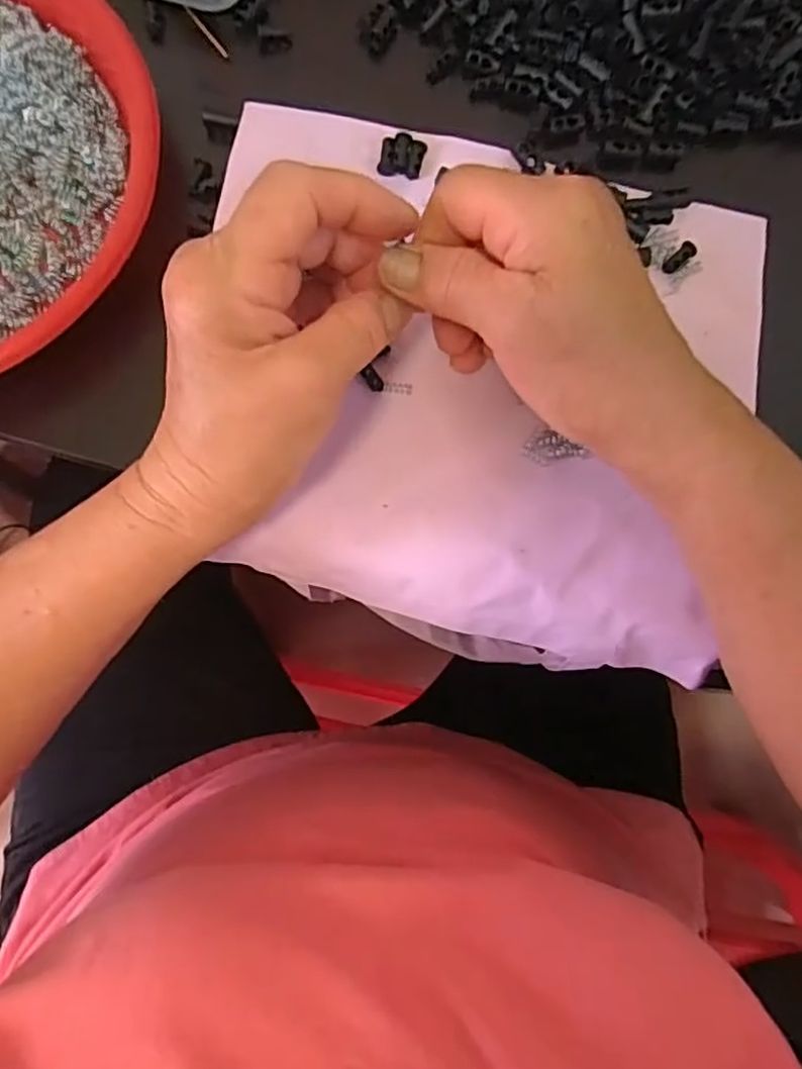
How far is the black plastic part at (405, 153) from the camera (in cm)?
31.6
